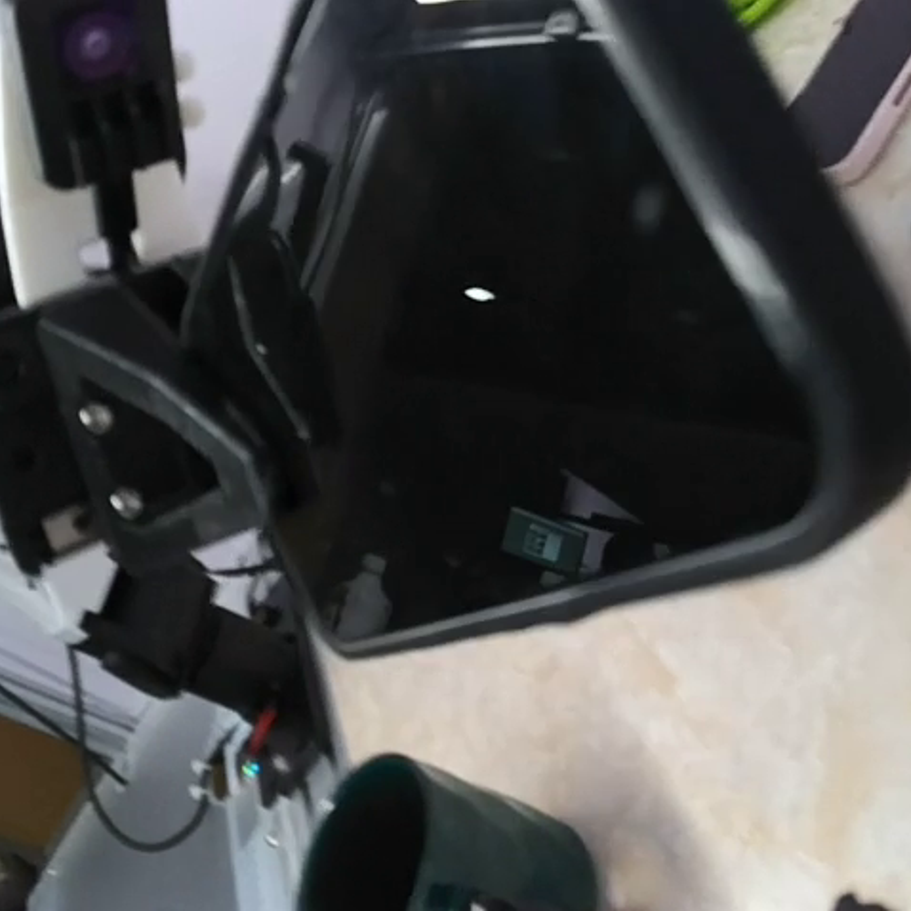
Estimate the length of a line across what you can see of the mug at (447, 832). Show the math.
Actual size ≈ 10.2 cm
Endpoints: (317, 832), (574, 832)
Size in the image = 574 − 317 = 257 px
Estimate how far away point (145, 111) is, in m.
0.20
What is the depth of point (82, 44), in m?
0.19
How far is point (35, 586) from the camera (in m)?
0.53
